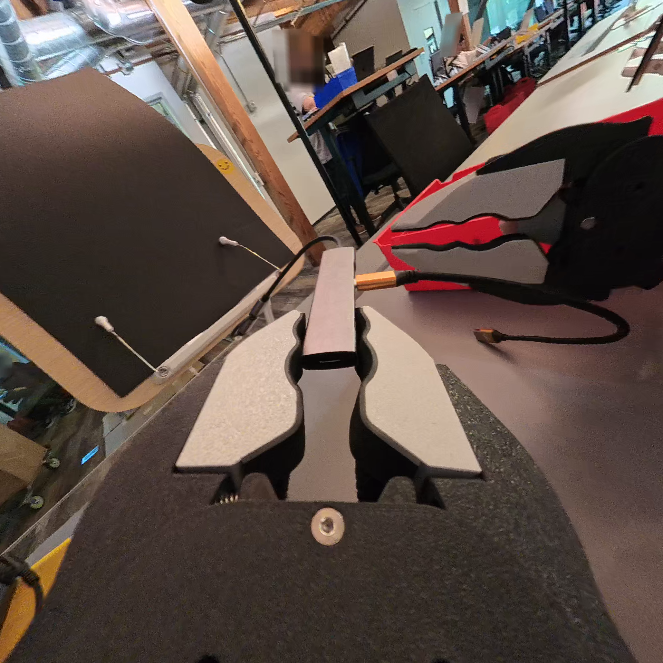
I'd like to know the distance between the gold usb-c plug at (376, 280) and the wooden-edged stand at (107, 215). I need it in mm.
378 millimeters
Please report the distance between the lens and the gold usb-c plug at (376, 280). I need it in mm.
145 millimeters
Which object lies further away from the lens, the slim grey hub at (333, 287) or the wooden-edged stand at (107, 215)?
the wooden-edged stand
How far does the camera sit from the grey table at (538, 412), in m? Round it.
0.22 meters
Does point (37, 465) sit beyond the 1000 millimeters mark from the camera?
yep
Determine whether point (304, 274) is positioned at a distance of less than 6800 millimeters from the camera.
yep
